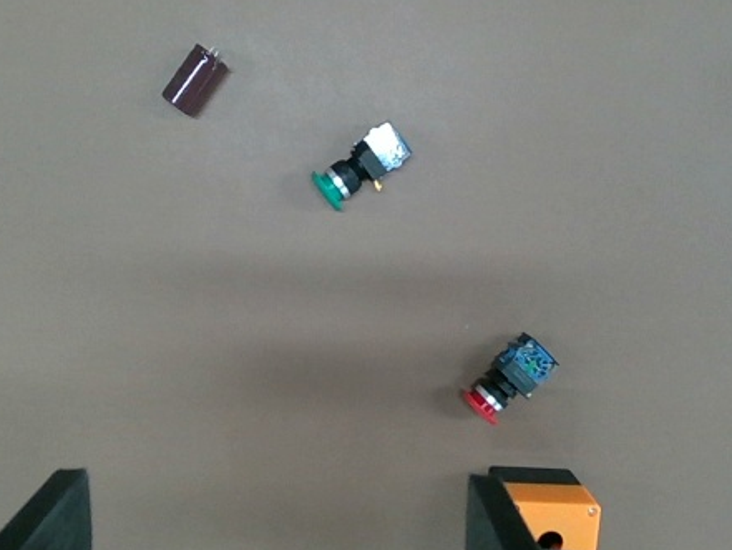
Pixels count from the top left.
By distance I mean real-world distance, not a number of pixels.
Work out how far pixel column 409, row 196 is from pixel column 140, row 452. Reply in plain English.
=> 33 centimetres or so.
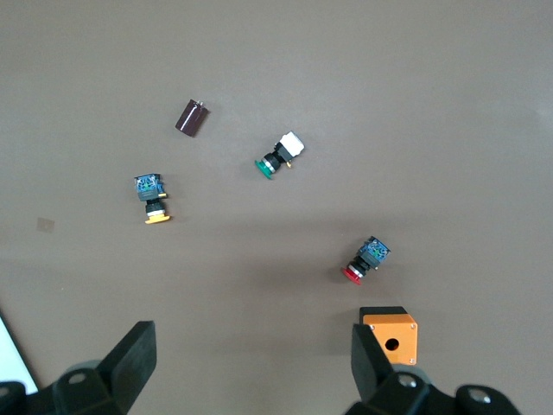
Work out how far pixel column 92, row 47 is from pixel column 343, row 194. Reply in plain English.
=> 47 centimetres or so.
